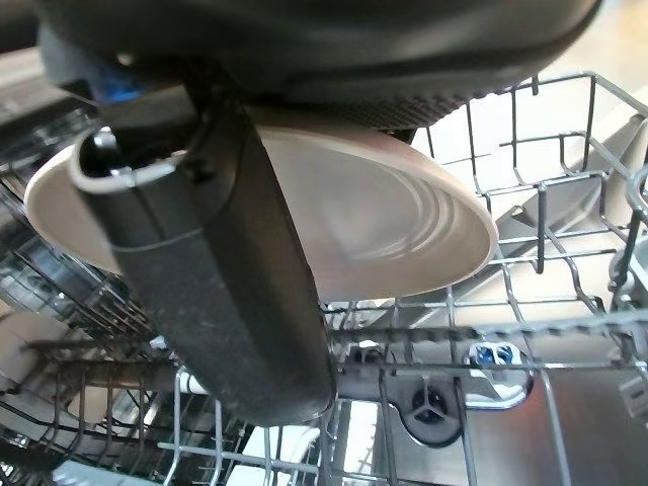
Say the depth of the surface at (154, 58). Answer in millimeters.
43 mm
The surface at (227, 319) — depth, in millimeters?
61 mm
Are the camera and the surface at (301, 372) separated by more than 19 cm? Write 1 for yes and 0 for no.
0
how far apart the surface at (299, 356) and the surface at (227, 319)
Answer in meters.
0.022 m
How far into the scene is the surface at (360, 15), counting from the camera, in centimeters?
4.2 cm
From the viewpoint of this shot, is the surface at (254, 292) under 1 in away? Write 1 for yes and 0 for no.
0
